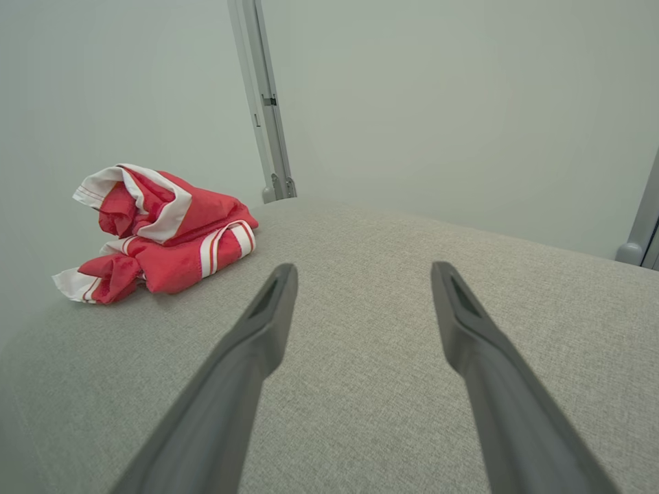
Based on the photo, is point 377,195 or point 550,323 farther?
point 377,195

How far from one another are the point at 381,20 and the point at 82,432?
2.846ft

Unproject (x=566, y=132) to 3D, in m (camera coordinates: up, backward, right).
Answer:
(0.214, -0.596, 0.441)

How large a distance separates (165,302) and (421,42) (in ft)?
2.31

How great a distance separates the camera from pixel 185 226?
40.4 centimetres

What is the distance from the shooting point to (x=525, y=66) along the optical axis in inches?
23.62

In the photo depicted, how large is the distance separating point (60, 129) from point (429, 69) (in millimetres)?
753

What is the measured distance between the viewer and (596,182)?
59.7 centimetres

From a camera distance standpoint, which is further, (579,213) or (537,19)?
(579,213)

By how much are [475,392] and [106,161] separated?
86.6cm

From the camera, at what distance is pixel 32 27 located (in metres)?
0.61

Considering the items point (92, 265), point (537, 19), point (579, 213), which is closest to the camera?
point (92, 265)

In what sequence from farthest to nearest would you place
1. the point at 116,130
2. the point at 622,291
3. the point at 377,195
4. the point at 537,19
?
1. the point at 377,195
2. the point at 116,130
3. the point at 537,19
4. the point at 622,291

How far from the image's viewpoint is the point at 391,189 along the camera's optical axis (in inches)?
36.38

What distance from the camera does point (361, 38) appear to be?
0.80 metres

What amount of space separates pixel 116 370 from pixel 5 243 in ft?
1.78

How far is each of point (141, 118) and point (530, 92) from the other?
32.04 inches

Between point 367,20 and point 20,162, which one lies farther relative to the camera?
point 367,20

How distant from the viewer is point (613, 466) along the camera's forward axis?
6.92 inches

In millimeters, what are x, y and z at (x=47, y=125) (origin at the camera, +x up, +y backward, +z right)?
(230, -659, -530)

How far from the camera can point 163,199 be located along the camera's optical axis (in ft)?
1.28

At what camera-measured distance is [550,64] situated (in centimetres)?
57.2

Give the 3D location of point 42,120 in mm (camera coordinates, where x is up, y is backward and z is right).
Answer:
(236, -650, -533)
